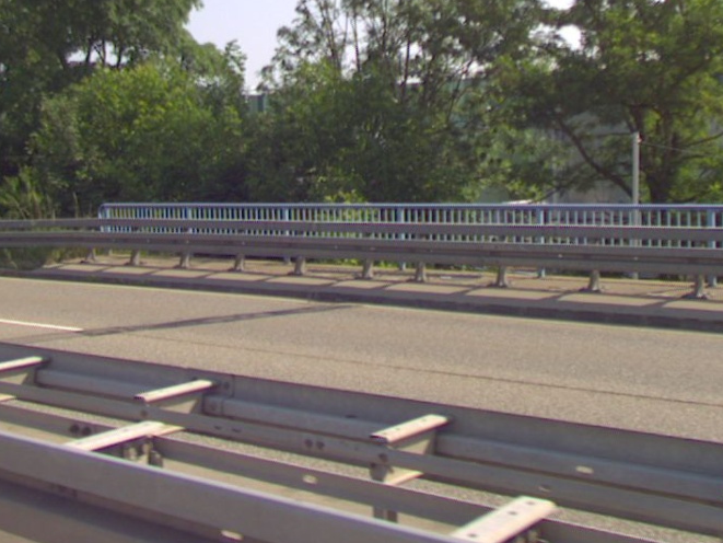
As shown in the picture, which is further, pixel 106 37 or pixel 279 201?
pixel 106 37

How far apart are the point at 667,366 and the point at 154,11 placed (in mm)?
24830

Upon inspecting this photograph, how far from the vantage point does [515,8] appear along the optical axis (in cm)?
2080

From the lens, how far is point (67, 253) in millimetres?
20427

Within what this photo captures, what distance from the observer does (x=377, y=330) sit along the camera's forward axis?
13.4 m

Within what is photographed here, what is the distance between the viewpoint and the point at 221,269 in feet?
62.8

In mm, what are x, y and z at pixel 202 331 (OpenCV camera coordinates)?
(-1924, 705, 13187)

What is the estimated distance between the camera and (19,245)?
21574 millimetres

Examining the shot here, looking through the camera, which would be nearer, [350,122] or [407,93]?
[350,122]

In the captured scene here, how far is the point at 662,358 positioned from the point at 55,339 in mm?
6706

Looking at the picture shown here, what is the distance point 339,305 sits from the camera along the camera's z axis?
15579 mm

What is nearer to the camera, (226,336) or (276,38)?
(226,336)

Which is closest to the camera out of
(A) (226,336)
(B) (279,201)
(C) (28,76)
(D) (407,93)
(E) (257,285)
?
(A) (226,336)

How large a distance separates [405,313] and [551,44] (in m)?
11.1

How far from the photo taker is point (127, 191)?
24585 millimetres

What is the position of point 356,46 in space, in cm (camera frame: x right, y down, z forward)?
(-16, -601, 2977)

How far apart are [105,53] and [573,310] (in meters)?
22.7

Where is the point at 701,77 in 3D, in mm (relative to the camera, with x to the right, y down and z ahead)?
(6269, -3510, 20644)

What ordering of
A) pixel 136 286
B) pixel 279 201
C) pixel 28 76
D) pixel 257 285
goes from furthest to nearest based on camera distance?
pixel 28 76 > pixel 279 201 > pixel 136 286 > pixel 257 285

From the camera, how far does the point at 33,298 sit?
17573mm

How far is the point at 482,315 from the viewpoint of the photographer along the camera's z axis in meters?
14.3

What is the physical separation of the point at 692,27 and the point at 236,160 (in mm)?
11783

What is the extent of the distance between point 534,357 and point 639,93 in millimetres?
10095
